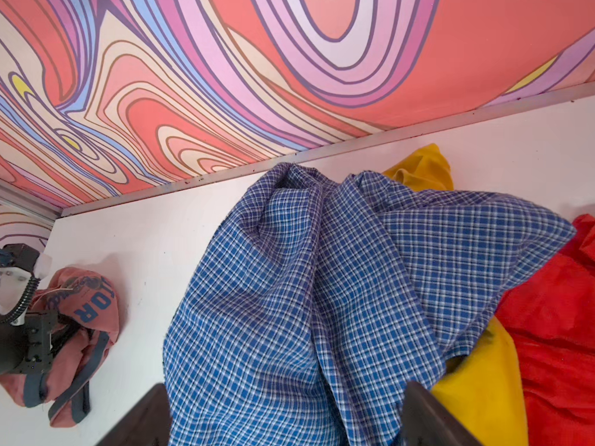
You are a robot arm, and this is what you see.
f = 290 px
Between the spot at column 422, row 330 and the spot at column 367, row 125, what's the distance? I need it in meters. 0.328 meters
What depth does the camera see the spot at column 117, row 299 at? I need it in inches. Looks like 18.9 inches.
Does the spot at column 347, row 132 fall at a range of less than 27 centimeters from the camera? No
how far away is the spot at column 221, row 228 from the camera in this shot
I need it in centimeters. 23.0 centimeters from the camera.
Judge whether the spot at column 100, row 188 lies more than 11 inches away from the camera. Yes
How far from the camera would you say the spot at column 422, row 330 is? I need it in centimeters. Around 18.6 centimeters.
